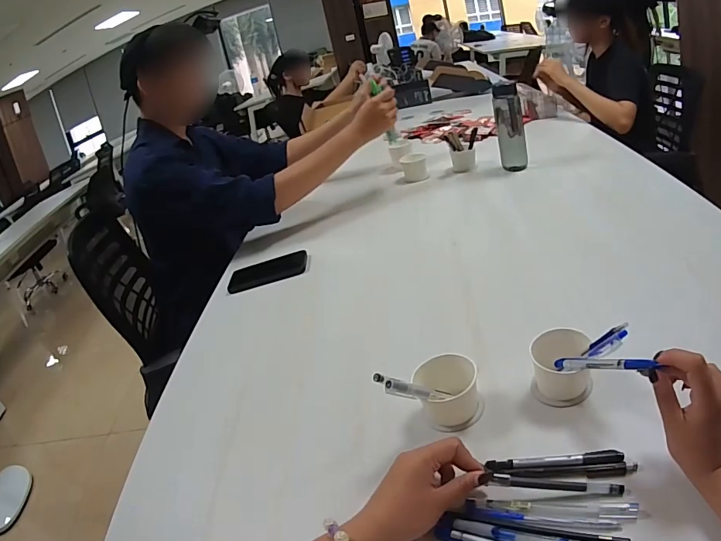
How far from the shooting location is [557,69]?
1.31 m

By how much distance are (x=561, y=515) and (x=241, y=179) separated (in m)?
0.84

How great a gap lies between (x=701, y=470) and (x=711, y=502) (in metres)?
0.03

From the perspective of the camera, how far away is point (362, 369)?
0.58 m

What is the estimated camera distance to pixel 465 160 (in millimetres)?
1127

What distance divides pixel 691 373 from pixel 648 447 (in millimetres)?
121

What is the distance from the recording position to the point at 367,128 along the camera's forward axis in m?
1.01

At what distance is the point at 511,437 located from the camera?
433mm

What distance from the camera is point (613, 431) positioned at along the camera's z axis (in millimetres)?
401

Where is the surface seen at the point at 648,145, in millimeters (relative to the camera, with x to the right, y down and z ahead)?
(1023, -481, 1463)

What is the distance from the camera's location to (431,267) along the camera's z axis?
2.479 feet

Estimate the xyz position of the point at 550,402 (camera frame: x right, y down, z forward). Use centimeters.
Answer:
(19.8, 13.9, 45.9)

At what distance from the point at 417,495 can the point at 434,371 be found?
16.6cm

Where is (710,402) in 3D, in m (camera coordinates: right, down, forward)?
(0.265, 0.099, 0.282)

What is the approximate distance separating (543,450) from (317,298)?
0.45m

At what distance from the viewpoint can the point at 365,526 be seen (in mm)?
334

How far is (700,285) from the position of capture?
50.1 centimetres
